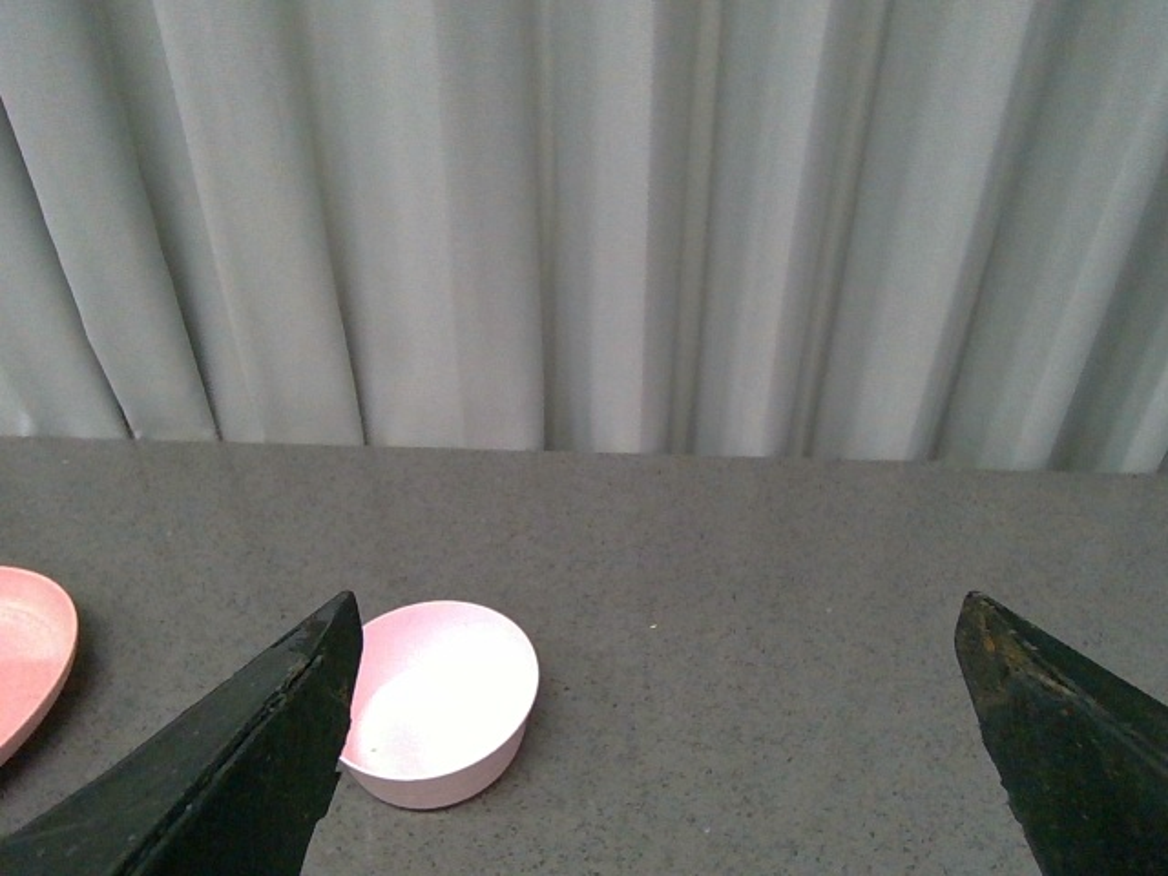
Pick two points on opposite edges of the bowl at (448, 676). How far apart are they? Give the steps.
Physical size ≈ 12.2 cm
Edges: (424, 809), (460, 602)
Apparent size = sqrt((460 - 424)^2 + (809 - 602)^2) = 210 px
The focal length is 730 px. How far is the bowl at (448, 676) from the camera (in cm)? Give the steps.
Depth = focal length * physical size / apparent size = 730 * 12.2 / 210 = 42.4 cm
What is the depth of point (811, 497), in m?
0.643
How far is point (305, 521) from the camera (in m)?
0.607
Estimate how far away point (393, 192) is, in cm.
58.6
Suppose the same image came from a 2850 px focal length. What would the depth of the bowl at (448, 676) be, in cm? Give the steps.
Depth = focal length * physical size / apparent size = 2850 * 12.2 / 210 = 165.6 cm
